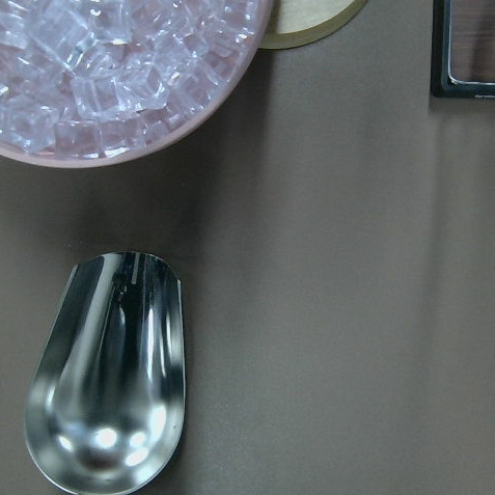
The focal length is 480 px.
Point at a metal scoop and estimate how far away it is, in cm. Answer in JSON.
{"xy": [105, 409], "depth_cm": 31.0}
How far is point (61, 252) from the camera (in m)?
0.334
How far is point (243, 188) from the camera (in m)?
0.330
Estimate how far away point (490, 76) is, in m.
0.321
